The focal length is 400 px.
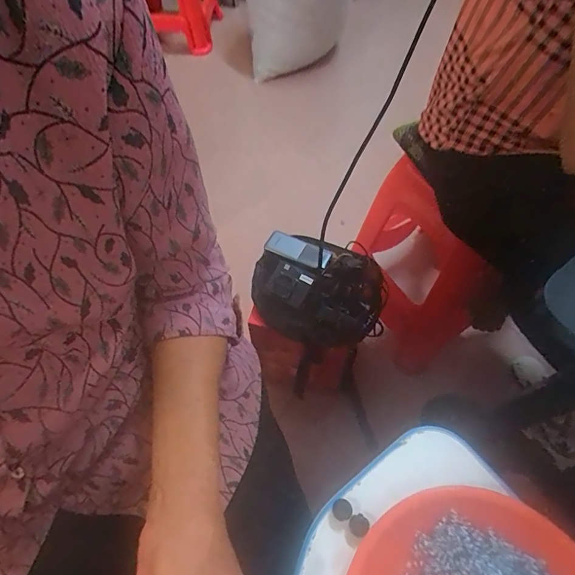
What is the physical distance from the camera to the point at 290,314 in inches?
29.40

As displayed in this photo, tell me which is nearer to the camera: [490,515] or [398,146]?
[490,515]

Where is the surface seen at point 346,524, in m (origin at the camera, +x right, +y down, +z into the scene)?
(0.047, 0.191, 0.319)

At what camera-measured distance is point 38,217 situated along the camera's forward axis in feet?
0.723

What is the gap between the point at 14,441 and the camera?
287 millimetres

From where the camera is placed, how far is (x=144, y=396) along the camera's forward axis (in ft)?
1.314

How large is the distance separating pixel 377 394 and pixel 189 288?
0.948m

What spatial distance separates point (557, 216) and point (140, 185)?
622mm

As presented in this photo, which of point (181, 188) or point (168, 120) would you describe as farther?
point (181, 188)

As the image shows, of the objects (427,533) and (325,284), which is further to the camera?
(325,284)

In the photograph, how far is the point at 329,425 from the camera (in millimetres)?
945

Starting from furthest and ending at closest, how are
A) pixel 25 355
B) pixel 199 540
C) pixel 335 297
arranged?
1. pixel 335 297
2. pixel 25 355
3. pixel 199 540

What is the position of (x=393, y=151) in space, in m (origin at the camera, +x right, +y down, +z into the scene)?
(0.213, -0.272, 0.794)

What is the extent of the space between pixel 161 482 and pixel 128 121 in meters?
0.241

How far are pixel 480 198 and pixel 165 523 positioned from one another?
2.107ft

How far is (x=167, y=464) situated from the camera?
0.954ft

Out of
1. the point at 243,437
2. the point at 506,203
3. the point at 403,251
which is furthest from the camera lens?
the point at 403,251

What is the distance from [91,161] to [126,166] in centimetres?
2.8

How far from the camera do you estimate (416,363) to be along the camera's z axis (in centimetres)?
107.3

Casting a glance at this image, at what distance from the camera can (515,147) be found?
1.865ft

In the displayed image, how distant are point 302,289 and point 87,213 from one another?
522mm

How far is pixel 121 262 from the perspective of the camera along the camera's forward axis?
11.15 inches

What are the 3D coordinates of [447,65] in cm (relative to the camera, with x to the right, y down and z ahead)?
(24.9, -34.4, 61.5)
